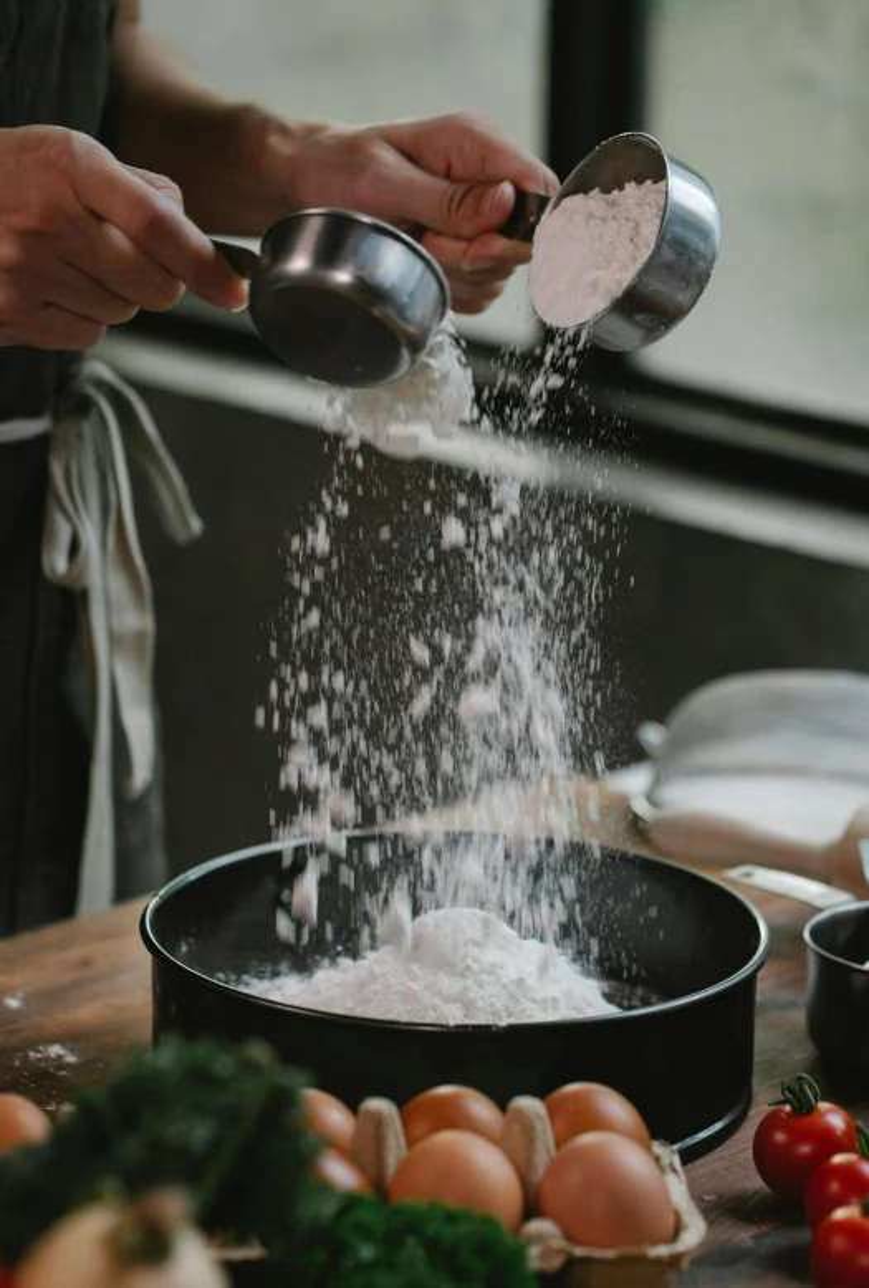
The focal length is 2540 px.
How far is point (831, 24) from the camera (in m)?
1.628
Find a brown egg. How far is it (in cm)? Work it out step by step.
Position in the image: (460, 1176)
Edges: (399, 1163), (522, 1192)
Size in pixels = √((522 - 399)² + (1192 - 1163)²) = 126 px
True size ≈ 3.9 cm
Distance from the camera = focal length × true size / size in pixels = 2540 × 3.9 / 126 = 78.6 cm
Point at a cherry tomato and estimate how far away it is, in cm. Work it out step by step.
Position in the image: (800, 1138)
Edges: (773, 1192), (820, 1093)
Size in pixels = √((820 - 773)² + (1192 - 1093)²) = 110 px
True size ≈ 3.9 cm
Distance from the camera = focal length × true size / size in pixels = 2540 × 3.9 / 110 = 90.1 cm
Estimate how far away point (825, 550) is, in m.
1.658
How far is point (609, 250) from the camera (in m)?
1.074
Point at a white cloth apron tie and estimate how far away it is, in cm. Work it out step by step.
Position in the image: (108, 585)
Edges: (103, 366), (113, 898)
Size in pixels = √((113 - 103)² + (898 - 366)²) = 532 px
True size ≈ 29.8 cm
Distance from the camera = focal length × true size / size in pixels = 2540 × 29.8 / 532 = 142.3 cm
